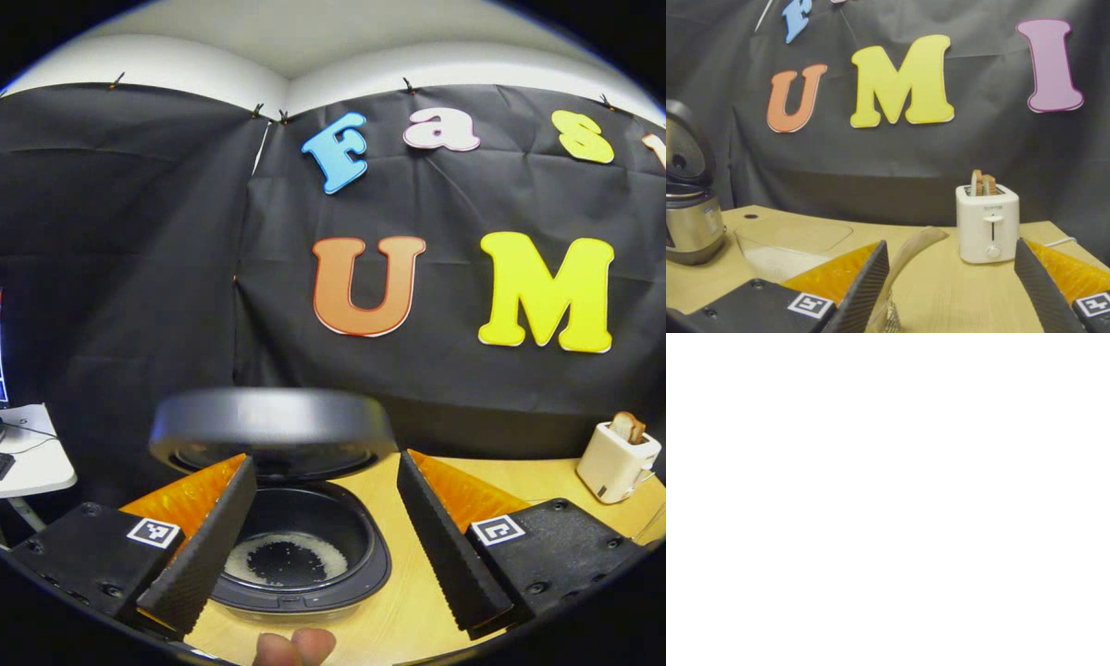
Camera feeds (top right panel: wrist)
(1) What distance separates the white toaster located at x=987, y=223 from the light wooden desk located at x=959, y=307? No need to be exact.
Solution: about 20 cm
(2) What distance separates the point at x=961, y=296 from the point at x=940, y=153? No need to be exact.
Solution: about 45 cm
(3) What distance separates the point at x=882, y=171 from the point at x=1005, y=293? No need to be exact.
Solution: about 54 cm
(4) What distance separates the point at x=1000, y=236 from the point at x=817, y=2? No need to be exact.
Solution: about 124 cm
(5) What's the depth of the white toaster located at x=987, y=223 in this frame? No need to be exact.
Solution: about 46 cm
(6) Between the point at x=817, y=2 and the light wooden desk located at x=959, y=307, what's closest to the camera?
Solution: the light wooden desk located at x=959, y=307
(7) How much farther into the scene does the point at x=882, y=171 lie than the point at x=1021, y=323? No need to be exact.
Solution: about 54 cm
(8) Where along the depth axis is the point at x=1005, y=293, counting from the camera? No need to be exact.
Solution: about 35 cm
